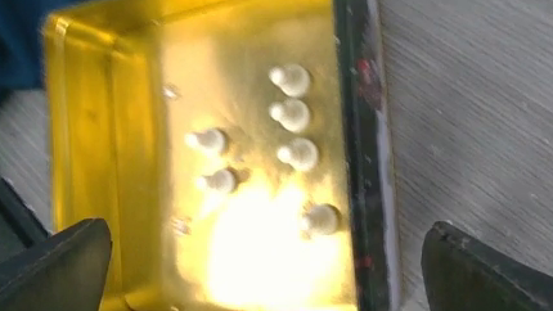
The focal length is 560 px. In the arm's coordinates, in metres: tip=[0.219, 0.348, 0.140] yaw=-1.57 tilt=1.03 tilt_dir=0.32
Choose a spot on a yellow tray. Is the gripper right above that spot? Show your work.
Yellow tray: pixel (107, 55)
Spot straight below the gripper: (359, 224)
Offset right in the image ≈ -0.167 m
Offset up in the image ≈ 0.098 m
Image right, in the arm's axes = (cos(yaw), sin(yaw)) = (cos(-1.57), sin(-1.57)) = (0.001, -1.000)
Image up, in the arm's axes = (-sin(yaw), cos(yaw)) = (1.000, 0.001)
Move = offset right × image right + offset up × image up = -0.167 × (0.001, -1.000) + 0.098 × (1.000, 0.001) = (0.098, 0.167) m
Goal = tip + move = (0.219, 0.348) + (0.098, 0.167) = (0.317, 0.515) m
Length of the move = √(0.098² + 0.167²) = 0.194 m
Lined up (within 0.02 m)? 0.194 ≥ 0.02, so no
